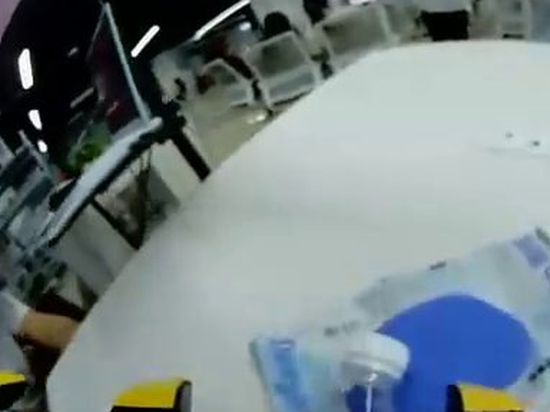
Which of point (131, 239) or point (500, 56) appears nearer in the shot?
point (500, 56)

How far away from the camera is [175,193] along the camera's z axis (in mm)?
1800

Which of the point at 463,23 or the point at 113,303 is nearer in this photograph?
the point at 113,303

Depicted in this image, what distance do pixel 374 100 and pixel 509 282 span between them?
0.426 m

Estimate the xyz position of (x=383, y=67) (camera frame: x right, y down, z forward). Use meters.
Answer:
(0.248, -0.347, 0.654)

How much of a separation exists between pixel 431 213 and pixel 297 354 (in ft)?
0.535

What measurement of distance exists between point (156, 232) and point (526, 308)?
1.697 feet

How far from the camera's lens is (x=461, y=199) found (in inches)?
9.12

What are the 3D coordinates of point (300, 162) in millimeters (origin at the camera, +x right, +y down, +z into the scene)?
(35, -63, 430)

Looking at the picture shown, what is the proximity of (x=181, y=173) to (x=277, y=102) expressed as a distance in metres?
0.980

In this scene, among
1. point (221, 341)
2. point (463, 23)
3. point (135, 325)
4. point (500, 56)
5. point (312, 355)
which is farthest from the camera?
point (463, 23)

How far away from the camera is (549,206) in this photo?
0.573 ft

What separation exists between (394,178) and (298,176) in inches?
5.32

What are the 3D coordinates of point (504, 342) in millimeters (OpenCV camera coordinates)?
(125, 71, 118)

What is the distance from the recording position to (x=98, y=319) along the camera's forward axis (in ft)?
1.271

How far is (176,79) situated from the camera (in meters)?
4.853

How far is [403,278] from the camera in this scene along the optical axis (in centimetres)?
18.6

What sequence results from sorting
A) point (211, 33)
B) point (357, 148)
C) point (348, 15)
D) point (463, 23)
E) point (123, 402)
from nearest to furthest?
point (123, 402), point (357, 148), point (348, 15), point (463, 23), point (211, 33)

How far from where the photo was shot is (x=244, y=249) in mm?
329

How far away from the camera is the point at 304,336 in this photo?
186 mm

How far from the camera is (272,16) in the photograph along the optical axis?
192.3 cm

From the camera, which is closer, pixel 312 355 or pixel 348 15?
pixel 312 355

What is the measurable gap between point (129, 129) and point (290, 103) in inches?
74.55
